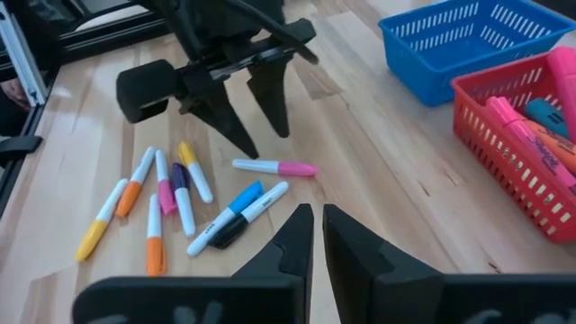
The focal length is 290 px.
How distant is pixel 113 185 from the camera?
314 mm

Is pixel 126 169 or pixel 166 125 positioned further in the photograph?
pixel 166 125

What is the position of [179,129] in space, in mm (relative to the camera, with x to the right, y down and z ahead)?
(-133, -42, 355)

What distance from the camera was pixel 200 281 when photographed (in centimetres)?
3.6

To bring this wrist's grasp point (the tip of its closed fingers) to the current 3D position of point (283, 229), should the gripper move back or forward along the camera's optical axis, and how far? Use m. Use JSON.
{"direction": "back", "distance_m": 0.026}

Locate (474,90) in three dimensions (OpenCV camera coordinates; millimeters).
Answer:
(169, -66, 263)

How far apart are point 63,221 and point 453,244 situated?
0.363 m

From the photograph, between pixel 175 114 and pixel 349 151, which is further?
pixel 175 114

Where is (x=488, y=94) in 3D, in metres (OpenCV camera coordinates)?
(0.186, -0.064, 0.269)

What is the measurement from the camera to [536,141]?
0.227 meters

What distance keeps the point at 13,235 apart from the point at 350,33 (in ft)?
1.561

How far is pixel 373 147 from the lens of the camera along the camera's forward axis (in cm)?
29.5

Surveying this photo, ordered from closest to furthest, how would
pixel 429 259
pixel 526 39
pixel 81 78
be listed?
pixel 429 259 → pixel 526 39 → pixel 81 78

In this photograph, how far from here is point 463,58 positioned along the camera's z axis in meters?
0.354

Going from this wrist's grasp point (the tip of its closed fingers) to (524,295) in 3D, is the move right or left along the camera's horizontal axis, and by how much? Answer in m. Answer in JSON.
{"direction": "right", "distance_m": 0.019}

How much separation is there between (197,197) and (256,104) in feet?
0.455

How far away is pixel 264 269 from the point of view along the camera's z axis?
6.0 centimetres

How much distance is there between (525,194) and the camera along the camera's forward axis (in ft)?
0.726

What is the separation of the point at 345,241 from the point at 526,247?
0.219 m

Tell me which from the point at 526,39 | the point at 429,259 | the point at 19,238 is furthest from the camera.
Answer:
the point at 526,39

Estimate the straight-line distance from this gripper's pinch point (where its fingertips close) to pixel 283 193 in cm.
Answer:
16.5

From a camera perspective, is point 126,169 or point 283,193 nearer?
point 283,193

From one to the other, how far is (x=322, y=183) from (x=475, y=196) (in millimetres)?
131

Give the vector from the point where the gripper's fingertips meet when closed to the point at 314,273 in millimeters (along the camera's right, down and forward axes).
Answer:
(10, 67, 118)

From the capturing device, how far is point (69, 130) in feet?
1.267

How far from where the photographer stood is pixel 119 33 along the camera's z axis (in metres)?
0.508

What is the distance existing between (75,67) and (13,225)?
309 mm
